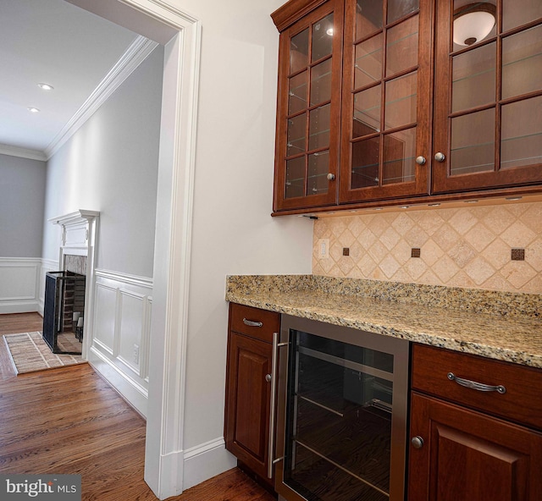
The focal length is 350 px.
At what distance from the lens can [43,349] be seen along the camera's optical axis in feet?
12.5

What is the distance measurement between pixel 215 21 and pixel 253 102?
42 cm

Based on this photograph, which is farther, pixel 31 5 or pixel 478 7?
pixel 31 5

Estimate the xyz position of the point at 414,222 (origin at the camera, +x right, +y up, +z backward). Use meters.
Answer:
(0.71, 0.14, -1.75)

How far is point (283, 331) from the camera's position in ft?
4.96

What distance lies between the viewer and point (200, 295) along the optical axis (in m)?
1.72

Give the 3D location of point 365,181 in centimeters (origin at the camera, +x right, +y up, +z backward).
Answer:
(43, 31, -160)

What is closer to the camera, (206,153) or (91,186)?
(206,153)

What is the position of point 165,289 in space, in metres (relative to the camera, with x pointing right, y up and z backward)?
(-0.49, -0.18, -1.62)

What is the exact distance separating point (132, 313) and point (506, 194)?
250 centimetres

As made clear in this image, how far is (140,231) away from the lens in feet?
8.54

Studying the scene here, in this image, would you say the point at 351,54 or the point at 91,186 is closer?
the point at 351,54

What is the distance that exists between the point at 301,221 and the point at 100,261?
219cm

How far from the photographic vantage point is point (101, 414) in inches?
96.3

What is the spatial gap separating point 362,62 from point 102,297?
2.91m

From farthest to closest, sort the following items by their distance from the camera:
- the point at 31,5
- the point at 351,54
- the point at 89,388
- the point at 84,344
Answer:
the point at 84,344 → the point at 89,388 → the point at 31,5 → the point at 351,54

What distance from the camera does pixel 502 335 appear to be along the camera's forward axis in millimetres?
1034

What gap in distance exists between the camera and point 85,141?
408 cm

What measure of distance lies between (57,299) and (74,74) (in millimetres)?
2311

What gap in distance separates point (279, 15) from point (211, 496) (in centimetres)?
248

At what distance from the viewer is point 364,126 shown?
1610 mm

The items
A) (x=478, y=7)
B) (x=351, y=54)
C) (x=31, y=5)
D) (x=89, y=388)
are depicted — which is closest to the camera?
(x=478, y=7)

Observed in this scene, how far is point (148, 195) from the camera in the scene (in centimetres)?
252
